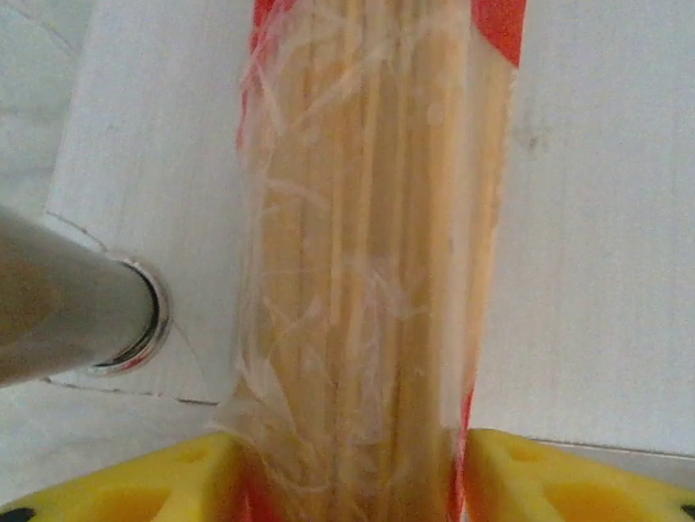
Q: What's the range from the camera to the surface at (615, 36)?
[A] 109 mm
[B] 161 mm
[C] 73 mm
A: [B]
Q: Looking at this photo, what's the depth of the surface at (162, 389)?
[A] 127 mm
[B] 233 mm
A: [A]
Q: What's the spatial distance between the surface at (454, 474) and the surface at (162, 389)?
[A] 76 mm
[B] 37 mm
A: [A]
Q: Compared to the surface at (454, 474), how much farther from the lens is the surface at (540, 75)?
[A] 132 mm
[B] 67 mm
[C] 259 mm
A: [B]
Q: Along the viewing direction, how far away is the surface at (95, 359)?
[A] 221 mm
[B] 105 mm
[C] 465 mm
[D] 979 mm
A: [B]
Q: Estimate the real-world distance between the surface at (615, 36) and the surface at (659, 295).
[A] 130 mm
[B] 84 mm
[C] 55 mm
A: [B]
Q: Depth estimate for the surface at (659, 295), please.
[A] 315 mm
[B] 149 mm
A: [B]
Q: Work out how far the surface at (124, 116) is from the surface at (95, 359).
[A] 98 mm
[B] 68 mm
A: [B]
